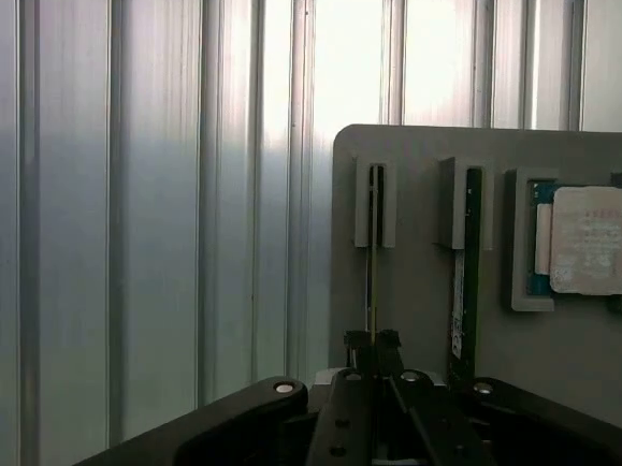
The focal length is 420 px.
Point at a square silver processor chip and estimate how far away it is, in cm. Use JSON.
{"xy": [599, 235], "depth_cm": 16.7}
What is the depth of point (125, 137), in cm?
18.5
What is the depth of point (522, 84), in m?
0.187
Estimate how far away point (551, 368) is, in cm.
18.1
